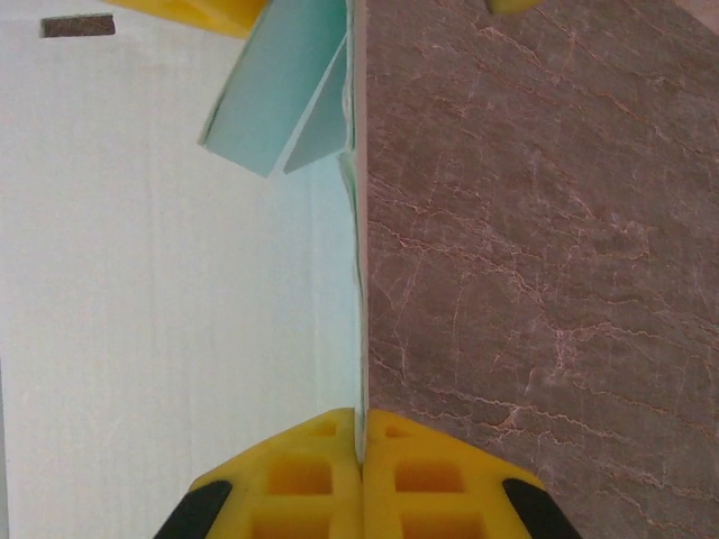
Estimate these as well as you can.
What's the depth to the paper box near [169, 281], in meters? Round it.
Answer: 0.16
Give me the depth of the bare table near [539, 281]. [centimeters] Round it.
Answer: 21
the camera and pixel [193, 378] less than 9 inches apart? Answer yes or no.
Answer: Yes
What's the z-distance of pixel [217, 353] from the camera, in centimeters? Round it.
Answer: 16
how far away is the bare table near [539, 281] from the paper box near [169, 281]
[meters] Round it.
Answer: 0.16
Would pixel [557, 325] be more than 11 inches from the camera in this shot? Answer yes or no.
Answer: No
